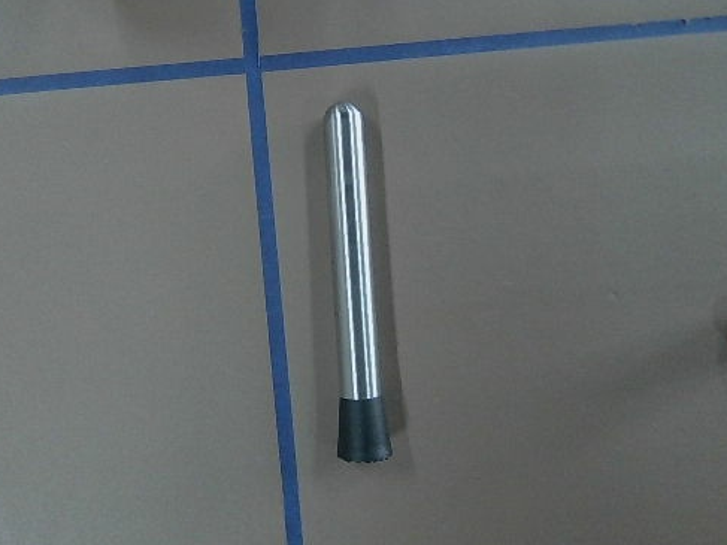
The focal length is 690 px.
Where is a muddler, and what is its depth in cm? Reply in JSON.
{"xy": [354, 284], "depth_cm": 40.6}
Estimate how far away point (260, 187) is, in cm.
42.1
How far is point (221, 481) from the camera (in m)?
0.419
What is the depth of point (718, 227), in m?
0.421
